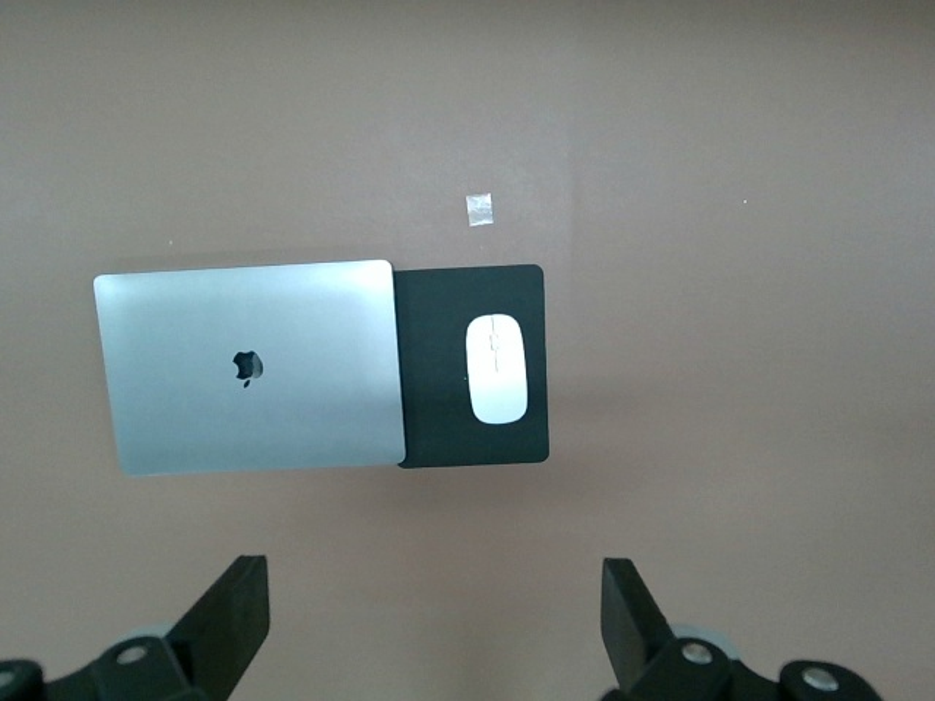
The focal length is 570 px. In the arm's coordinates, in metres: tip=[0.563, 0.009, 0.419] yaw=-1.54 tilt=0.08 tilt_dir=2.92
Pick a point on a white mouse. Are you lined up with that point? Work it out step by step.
White mouse: at (494, 336)
Spot straight below the gripper: (470, 350)
Error right in the image ≈ 0.024 m
Error up in the image ≈ 0.014 m
Image right, in the arm's axes = (cos(yaw), sin(yaw)) = (cos(-1.54), sin(-1.54)) = (0.031, -1.000)
Image up, in the arm's axes = (-sin(yaw), cos(yaw)) = (1.000, 0.031)
Move = error right * image right + error up * image up = 0.024 * (0.031, -1.000) + 0.014 * (1.000, 0.031) = (0.015, -0.024) m
Goal = tip + move = (0.563, 0.009) + (0.015, -0.024) = (0.578, -0.015) m
Length of the move = sqrt(0.015^2 + (-0.024)^2) = 0.028 m
Lined up (within 0.02 m)? 0.028 >= 0.02, so no
